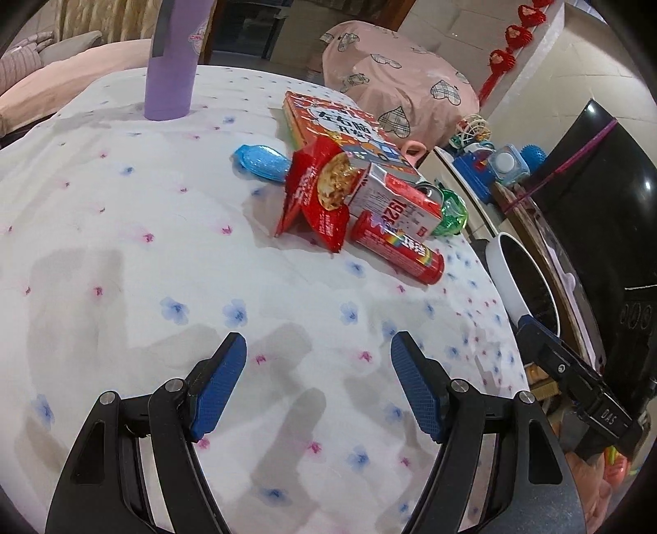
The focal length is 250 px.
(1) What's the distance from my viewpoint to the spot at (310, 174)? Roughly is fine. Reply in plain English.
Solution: The camera sees the spot at (310, 174) at a depth of 0.16 m.
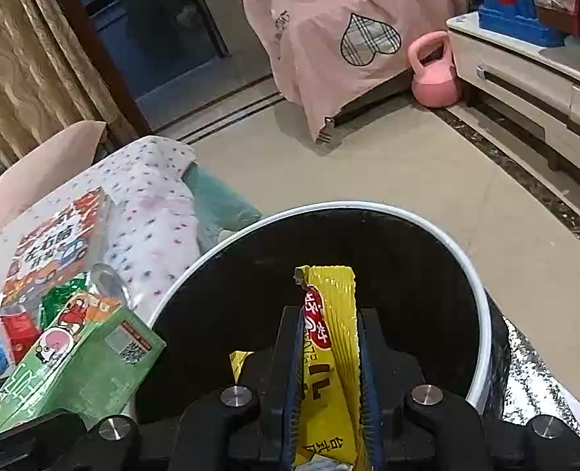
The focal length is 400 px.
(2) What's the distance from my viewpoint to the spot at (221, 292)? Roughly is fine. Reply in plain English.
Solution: The camera sees the spot at (221, 292) at a depth of 0.28 m.
